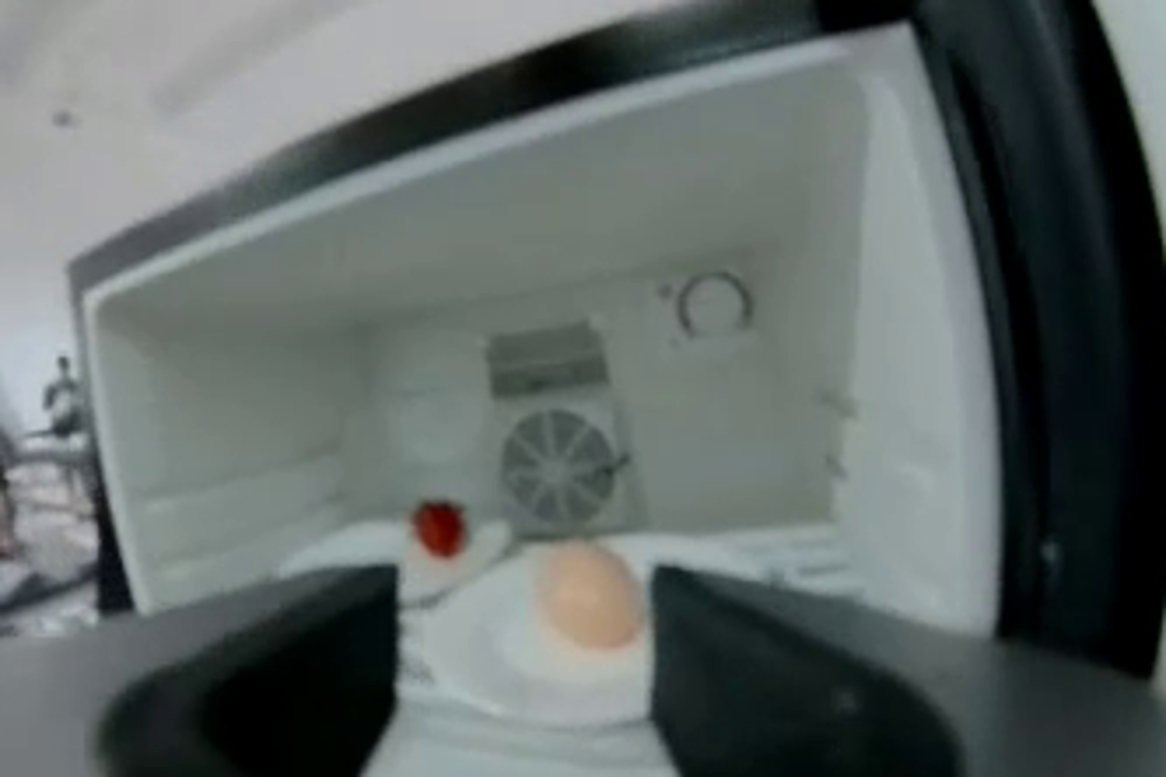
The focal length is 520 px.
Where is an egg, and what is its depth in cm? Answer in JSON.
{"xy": [586, 586], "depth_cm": 20.1}
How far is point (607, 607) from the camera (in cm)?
19.6
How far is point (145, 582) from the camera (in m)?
0.232
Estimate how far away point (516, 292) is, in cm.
35.9
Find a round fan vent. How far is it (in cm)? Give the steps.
Position in the image: (561, 470)
Edge pixels: (526, 419), (594, 520)
Size in pixels = sqrt((594 - 526)^2 + (520 - 419)^2) = 122 px
Real size ≈ 8.3 cm
Distance = focal length * real size / size in pixels = 520 * 8.3 / 122 = 35.4 cm
